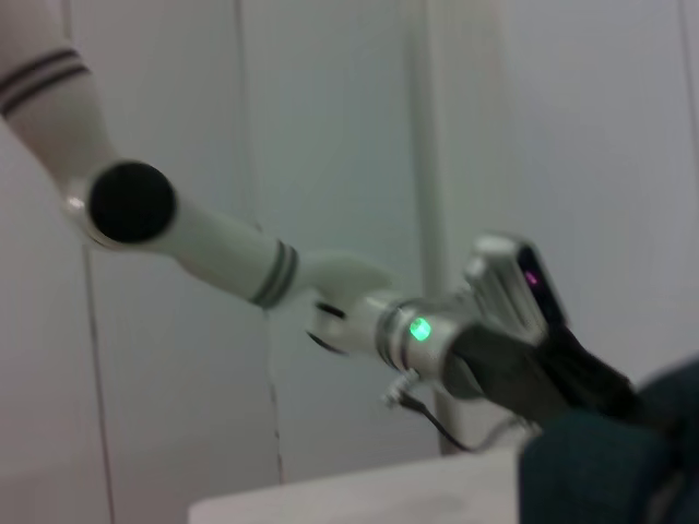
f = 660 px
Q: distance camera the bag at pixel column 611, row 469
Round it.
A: 26 centimetres
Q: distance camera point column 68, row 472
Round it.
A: 155 centimetres
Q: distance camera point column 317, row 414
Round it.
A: 165 centimetres
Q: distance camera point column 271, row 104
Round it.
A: 159 centimetres
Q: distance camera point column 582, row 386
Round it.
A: 34 centimetres
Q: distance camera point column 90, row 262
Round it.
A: 156 centimetres
